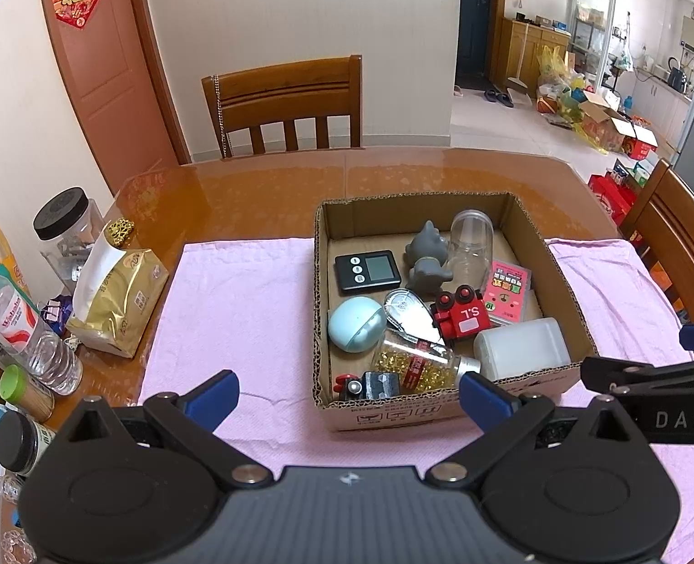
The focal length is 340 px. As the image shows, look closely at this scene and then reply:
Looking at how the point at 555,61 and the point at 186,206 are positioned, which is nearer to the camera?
the point at 186,206

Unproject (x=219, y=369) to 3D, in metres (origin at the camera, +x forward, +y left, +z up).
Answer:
(0.337, 0.137, -0.093)

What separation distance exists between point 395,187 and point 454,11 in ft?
5.654

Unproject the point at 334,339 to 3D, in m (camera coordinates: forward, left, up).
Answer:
(0.320, 0.012, -0.054)

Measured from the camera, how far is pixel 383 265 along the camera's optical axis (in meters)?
0.389

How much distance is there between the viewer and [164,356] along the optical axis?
0.348 meters

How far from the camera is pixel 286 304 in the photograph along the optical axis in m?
0.387

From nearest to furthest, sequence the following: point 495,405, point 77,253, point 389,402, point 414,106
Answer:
point 495,405, point 389,402, point 77,253, point 414,106

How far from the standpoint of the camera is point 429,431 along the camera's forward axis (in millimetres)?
287

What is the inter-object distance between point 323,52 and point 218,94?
1306mm

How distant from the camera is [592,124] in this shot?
223.9 cm

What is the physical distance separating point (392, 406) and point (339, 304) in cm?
15.0

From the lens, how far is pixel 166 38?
1432 millimetres

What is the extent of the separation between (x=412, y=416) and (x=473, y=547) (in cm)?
24.7

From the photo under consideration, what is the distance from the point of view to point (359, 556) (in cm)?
3.8

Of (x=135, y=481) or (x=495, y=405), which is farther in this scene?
(x=495, y=405)

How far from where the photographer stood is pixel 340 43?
5.238 ft

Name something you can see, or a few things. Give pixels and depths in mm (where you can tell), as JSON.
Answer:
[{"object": "black timer", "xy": [367, 270], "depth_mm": 385}, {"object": "clear jar", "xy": [470, 242]}, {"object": "blue egg", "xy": [357, 322], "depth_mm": 319}, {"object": "pill bottle", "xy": [422, 360], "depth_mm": 273}, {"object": "pink cloth", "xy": [244, 301], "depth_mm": 392}, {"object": "cardboard box", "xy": [541, 242], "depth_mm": 334}]
